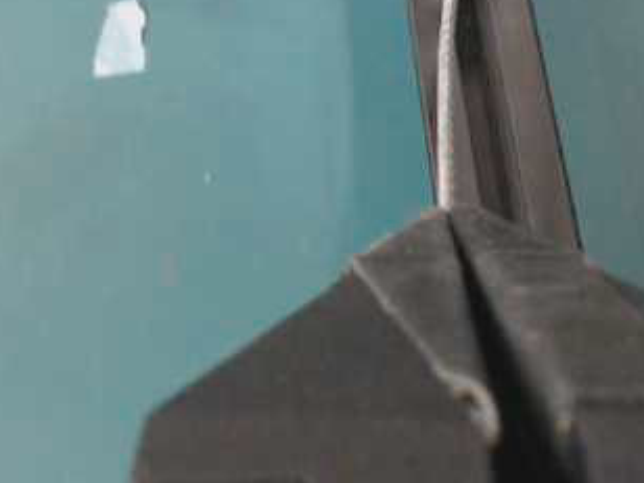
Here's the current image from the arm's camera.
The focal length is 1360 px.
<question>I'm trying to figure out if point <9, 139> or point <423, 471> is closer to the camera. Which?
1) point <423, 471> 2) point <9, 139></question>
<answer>1</answer>
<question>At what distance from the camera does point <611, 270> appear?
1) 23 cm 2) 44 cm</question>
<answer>1</answer>
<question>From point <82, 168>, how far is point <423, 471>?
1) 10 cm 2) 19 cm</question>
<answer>2</answer>
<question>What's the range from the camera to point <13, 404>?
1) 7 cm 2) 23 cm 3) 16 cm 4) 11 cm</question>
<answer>2</answer>
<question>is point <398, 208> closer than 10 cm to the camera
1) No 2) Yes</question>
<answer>1</answer>
